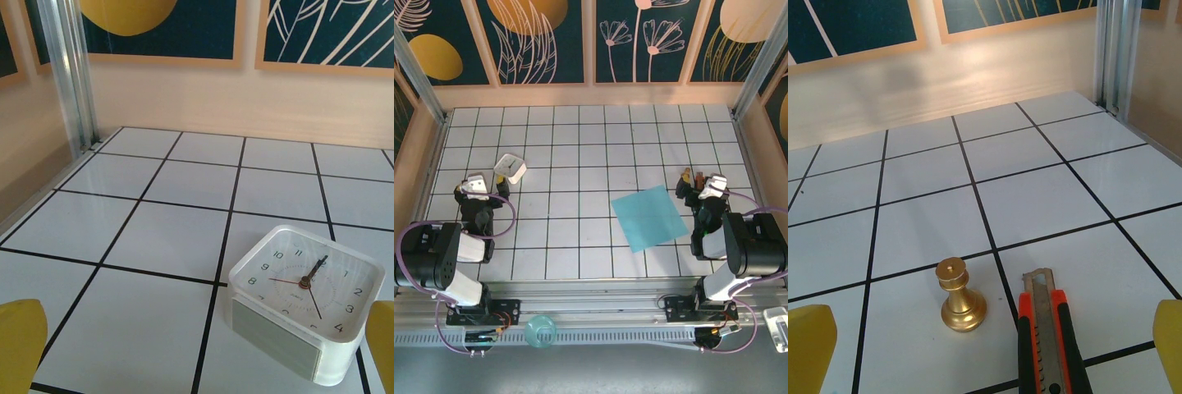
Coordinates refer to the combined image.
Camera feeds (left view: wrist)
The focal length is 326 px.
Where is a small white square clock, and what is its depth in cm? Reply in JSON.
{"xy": [309, 295], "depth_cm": 20.5}
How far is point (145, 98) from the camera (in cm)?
50.6
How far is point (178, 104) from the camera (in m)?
0.500
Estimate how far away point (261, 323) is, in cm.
20.0
